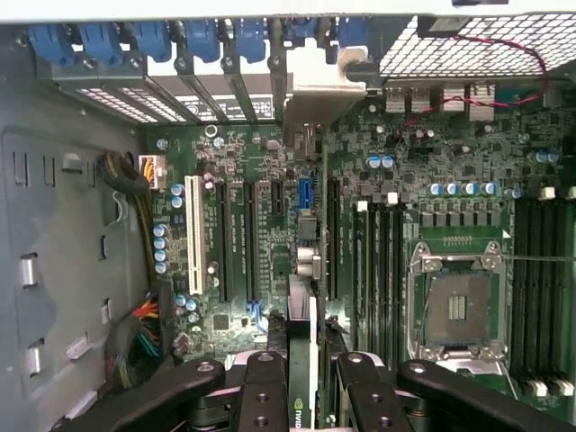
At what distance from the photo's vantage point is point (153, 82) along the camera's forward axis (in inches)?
6.44

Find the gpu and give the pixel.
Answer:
[310,296]

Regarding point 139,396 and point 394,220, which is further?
point 394,220

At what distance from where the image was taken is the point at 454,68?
8.23 inches

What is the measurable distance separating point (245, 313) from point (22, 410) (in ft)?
0.487

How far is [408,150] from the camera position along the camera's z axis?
26.3cm

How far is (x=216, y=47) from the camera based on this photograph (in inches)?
5.66

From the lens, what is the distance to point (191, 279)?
0.837ft

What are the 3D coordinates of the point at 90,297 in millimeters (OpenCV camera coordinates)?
(-109, 43, 195)

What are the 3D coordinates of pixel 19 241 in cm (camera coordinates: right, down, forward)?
(-11.0, 0.9, 14.3)

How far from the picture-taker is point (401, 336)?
27.3 centimetres

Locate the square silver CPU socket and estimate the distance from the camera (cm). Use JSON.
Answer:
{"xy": [458, 306], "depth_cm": 27.2}

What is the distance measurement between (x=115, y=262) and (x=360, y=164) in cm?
18.2

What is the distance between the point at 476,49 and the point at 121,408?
21.0 centimetres

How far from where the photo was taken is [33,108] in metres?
0.152

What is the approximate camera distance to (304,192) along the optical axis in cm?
25.9

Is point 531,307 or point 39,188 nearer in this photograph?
point 39,188

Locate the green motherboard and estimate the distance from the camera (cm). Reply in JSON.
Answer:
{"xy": [468, 152], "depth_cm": 26.4}

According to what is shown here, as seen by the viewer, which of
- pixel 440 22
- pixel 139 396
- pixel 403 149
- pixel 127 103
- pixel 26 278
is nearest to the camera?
pixel 139 396

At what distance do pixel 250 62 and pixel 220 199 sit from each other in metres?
0.125
